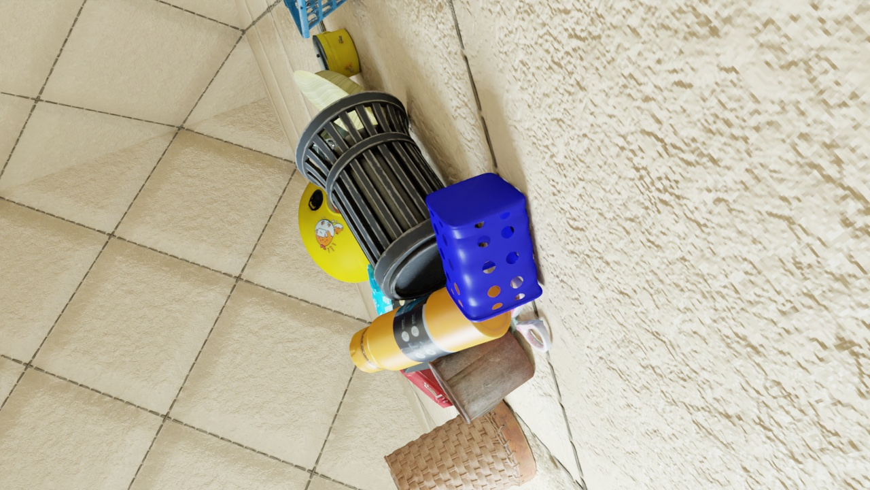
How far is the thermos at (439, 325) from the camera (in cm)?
77.1
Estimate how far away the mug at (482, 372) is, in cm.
79.7
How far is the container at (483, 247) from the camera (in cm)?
62.4
